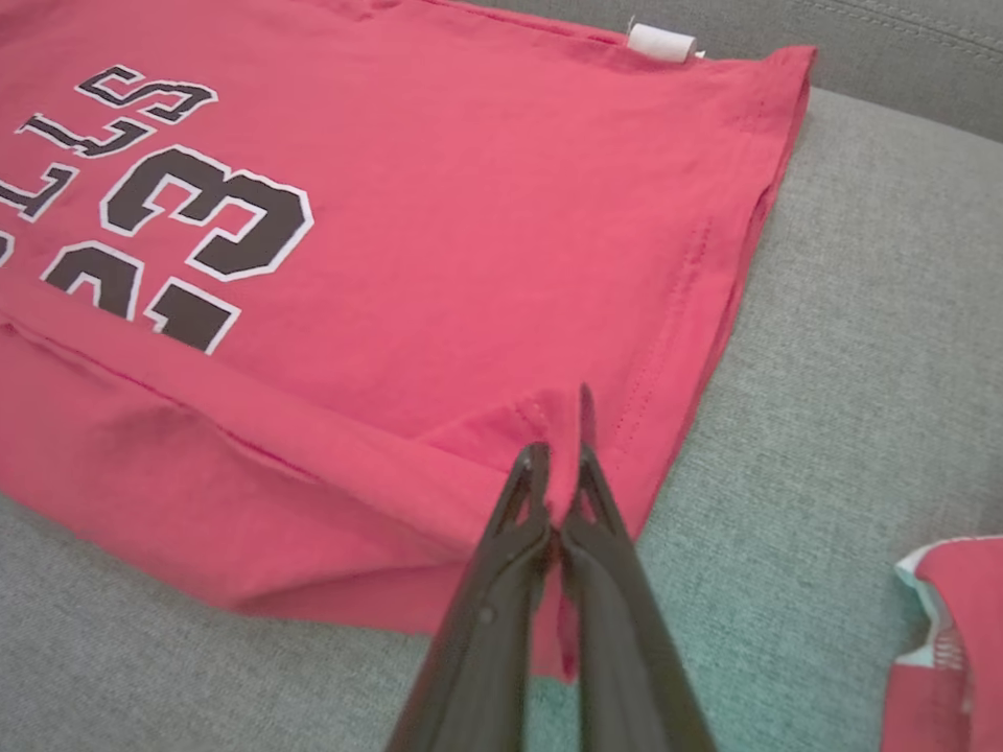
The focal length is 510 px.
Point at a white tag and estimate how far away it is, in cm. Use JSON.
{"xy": [667, 45], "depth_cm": 21.2}
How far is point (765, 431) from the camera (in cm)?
14.8
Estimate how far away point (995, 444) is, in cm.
14.6
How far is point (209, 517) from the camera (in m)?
0.13
